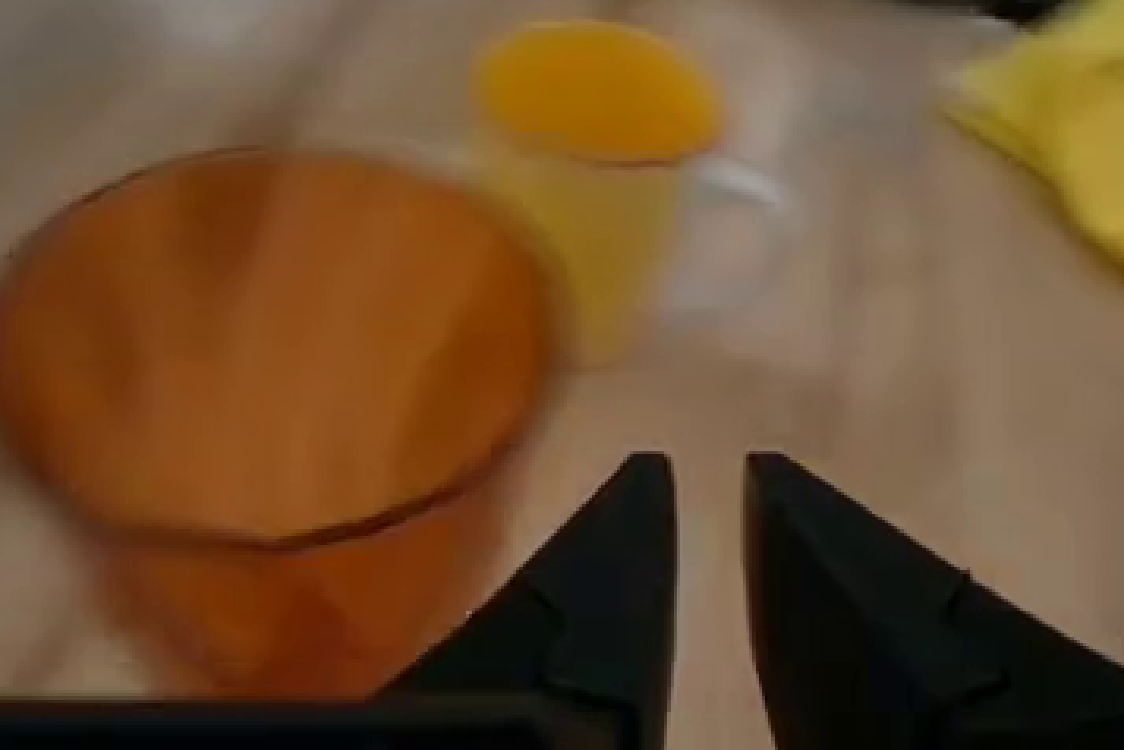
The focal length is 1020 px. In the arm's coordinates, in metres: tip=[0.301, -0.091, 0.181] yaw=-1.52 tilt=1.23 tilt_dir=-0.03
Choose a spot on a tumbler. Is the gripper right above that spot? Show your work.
Tumbler: pixel (269, 398)
Going straight down, the gripper lands: below the picture
Error right in the picture ~ -0.071 m
Error up in the picture ~ 0.084 m
Picture right, in the arm's axes = (cos(yaw), sin(yaw)) = (cos(-1.52), sin(-1.52)) = (0.051, -0.999)
Picture up, in the arm's axes = (-sin(yaw), cos(yaw)) = (0.999, 0.051)
Move = error right * picture right + error up * picture up = -0.071 * (0.051, -0.999) + 0.084 * (0.999, 0.051) = (0.080, 0.075) m
New position = tip + move = (0.301, -0.091) + (0.080, 0.075) = (0.381, -0.016) m
Distance to move = sqrt(0.080**2 + 0.075**2) = 0.110 m
Lined up (within 0.02 m)? 0.110 >= 0.02, so no
